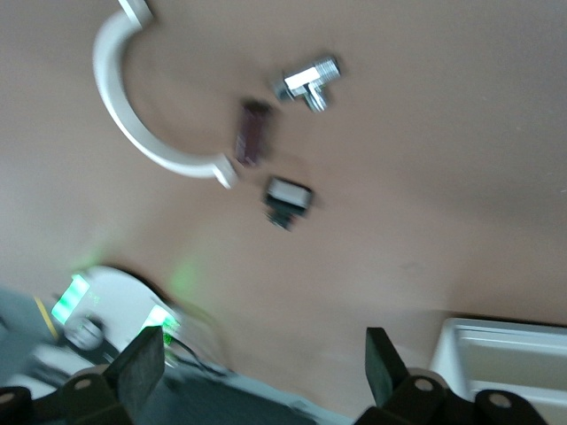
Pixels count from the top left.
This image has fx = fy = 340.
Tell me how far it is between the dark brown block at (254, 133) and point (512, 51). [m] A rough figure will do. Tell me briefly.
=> The 3D distance between the dark brown block at (254, 133) and point (512, 51) comes to 0.22 m.
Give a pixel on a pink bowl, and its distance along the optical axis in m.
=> I can't answer that: there isn't a pink bowl in the photo.
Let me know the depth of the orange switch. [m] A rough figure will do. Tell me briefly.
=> I can't spot any orange switch.
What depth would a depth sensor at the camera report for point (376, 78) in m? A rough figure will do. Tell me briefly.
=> Along the camera's viewing axis, point (376, 78) is 0.29 m out.
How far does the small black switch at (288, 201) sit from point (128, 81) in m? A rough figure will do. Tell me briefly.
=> A string stretched from point (128, 81) to the small black switch at (288, 201) would measure 0.20 m.
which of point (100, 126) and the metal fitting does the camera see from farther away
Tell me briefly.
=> Of point (100, 126) and the metal fitting, the more distant from the viewpoint is point (100, 126).
